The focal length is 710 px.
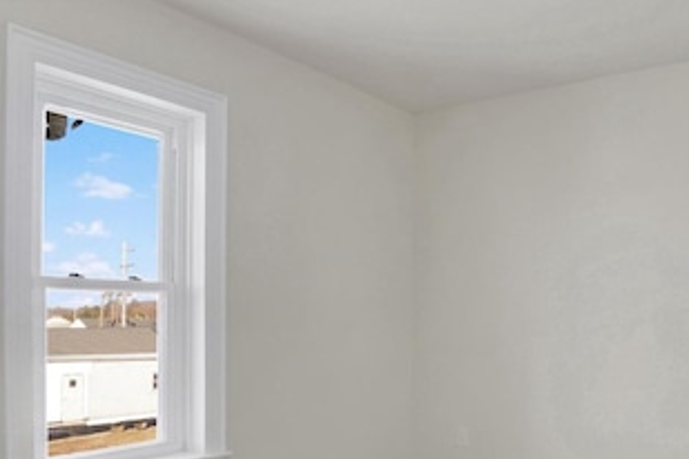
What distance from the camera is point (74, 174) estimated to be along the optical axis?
3.32m

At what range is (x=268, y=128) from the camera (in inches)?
156

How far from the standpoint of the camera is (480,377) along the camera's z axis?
449 cm

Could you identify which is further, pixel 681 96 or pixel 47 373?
pixel 681 96

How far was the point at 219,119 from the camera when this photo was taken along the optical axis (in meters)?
3.68

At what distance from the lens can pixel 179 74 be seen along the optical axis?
3.53 m

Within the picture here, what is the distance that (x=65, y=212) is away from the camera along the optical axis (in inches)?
129

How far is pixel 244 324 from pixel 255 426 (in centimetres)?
54

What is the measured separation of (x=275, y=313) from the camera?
3908 mm

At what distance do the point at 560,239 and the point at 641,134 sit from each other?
2.51ft

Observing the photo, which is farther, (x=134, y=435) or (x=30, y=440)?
(x=134, y=435)

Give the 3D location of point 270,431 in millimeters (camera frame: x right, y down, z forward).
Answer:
(-383, 1083, 3816)

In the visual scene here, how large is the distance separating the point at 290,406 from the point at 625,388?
1902 mm

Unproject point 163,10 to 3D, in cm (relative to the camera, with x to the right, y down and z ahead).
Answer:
(-79, -98, 350)

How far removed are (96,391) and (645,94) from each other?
323cm

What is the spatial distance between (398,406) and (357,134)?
5.92 ft

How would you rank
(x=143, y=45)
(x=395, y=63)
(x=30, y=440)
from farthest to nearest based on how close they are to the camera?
(x=395, y=63) > (x=143, y=45) > (x=30, y=440)

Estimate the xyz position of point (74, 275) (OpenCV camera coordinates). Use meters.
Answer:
(-1.12, 0.21, 3.24)

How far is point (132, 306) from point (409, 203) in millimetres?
2108

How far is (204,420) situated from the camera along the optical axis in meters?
3.51

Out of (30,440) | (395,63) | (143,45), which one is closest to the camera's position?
(30,440)

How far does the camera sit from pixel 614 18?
10.8ft
